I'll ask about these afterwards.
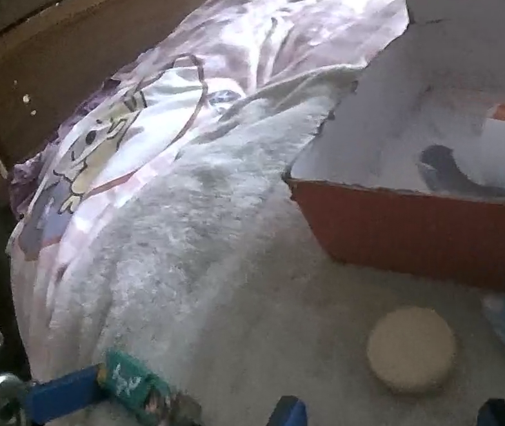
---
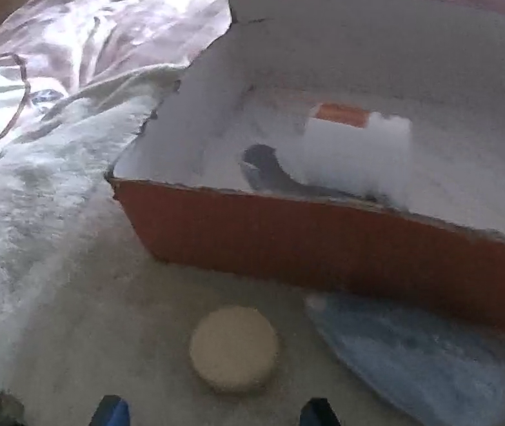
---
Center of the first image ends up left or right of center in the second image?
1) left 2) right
1
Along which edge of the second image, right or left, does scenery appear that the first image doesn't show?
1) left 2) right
2
